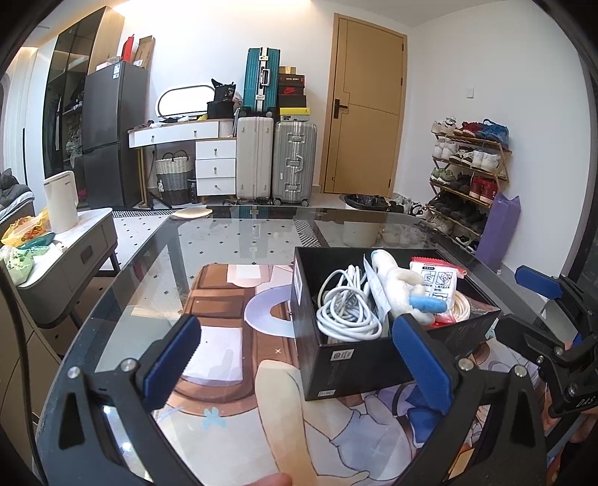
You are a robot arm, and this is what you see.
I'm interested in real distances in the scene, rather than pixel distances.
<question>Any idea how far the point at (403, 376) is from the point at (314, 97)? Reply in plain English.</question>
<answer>Best guess: 2.46 m.</answer>
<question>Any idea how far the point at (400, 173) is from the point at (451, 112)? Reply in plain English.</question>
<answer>Best guess: 1.05 m.</answer>
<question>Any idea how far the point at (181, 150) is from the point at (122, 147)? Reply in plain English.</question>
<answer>Best guess: 0.59 m.</answer>
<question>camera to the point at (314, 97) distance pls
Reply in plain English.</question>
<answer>Looks like 1.98 m.</answer>
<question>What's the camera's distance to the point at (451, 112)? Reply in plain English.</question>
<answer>It's about 1.48 m away.</answer>
